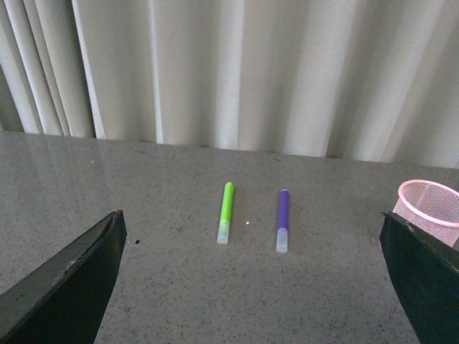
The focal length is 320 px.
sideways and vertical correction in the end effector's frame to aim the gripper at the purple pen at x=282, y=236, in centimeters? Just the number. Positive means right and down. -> 8.1, 26.0
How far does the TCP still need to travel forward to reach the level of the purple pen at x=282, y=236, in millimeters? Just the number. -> 264
